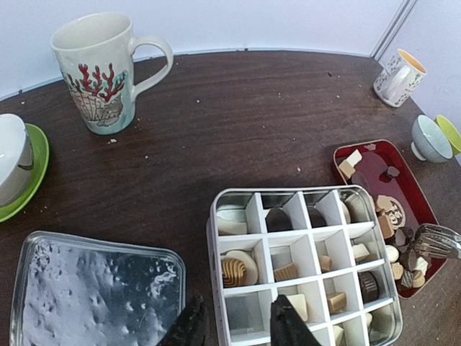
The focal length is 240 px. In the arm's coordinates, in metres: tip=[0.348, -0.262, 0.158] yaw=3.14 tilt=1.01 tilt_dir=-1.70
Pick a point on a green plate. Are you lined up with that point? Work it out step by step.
Green plate: at (39, 140)
Going straight down, the gripper lands at: (210, 312)
Error right in the image ~ -0.245 m
Error up in the image ~ 0.169 m
Image right, in the arm's axes = (cos(yaw), sin(yaw)) = (cos(3.14), sin(3.14)) = (-1.000, 0.002)
Image up, in the arm's axes = (-sin(yaw), cos(yaw)) = (-0.002, -1.000)
Move = error right * image right + error up * image up = -0.245 * (-1.000, 0.002) + 0.169 * (-0.002, -1.000) = (0.245, -0.169) m
New position = tip + move = (0.348, -0.262) + (0.245, -0.169) = (0.593, -0.431) m
Distance to move = sqrt(0.245**2 + (-0.169)**2) = 0.298 m
Lined up (within 0.02 m)? 0.298 >= 0.02, so no
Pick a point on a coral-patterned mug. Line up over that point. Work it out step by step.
Coral-patterned mug: at (94, 47)
Going straight down, the gripper lands at: (210, 312)
Error right in the image ~ -0.136 m
Error up in the image ~ 0.191 m
Image right, in the arm's axes = (cos(yaw), sin(yaw)) = (cos(3.14), sin(3.14)) = (-1.000, 0.002)
Image up, in the arm's axes = (-sin(yaw), cos(yaw)) = (-0.002, -1.000)
Move = error right * image right + error up * image up = -0.136 * (-1.000, 0.002) + 0.191 * (-0.002, -1.000) = (0.136, -0.191) m
New position = tip + move = (0.348, -0.262) + (0.136, -0.191) = (0.484, -0.453) m
Distance to move = sqrt(0.136**2 + (-0.191)**2) = 0.234 m
Lined up before moving (within 0.02 m)? 0.234 >= 0.02, so no
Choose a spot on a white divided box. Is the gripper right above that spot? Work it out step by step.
White divided box: at (242, 308)
Going straight down, the gripper lands at: (210, 312)
Error right in the image ~ 0.033 m
Error up in the image ~ 0.005 m
Image right, in the arm's axes = (cos(yaw), sin(yaw)) = (cos(3.14), sin(3.14)) = (-1.000, 0.002)
Image up, in the arm's axes = (-sin(yaw), cos(yaw)) = (-0.002, -1.000)
Move = error right * image right + error up * image up = 0.033 * (-1.000, 0.002) + 0.005 * (-0.002, -1.000) = (-0.033, -0.005) m
New position = tip + move = (0.348, -0.262) + (-0.033, -0.005) = (0.315, -0.267) m
Distance to move = sqrt((-0.033)**2 + (-0.005)**2) = 0.033 m
Lined up (within 0.02 m)? 0.033 >= 0.02, so no
